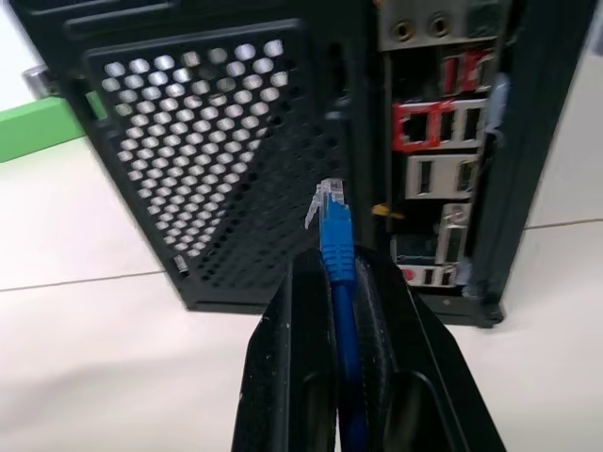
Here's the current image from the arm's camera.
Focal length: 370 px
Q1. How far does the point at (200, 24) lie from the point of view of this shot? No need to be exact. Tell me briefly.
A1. 126 mm from the camera.

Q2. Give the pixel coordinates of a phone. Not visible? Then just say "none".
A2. none

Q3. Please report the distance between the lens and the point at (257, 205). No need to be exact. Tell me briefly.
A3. Approximately 177 mm.

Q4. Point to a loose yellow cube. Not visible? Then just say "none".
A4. none

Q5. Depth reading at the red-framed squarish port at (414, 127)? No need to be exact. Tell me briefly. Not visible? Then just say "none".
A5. It's 142 mm away.

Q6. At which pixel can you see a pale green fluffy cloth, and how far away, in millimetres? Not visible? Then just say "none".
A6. none

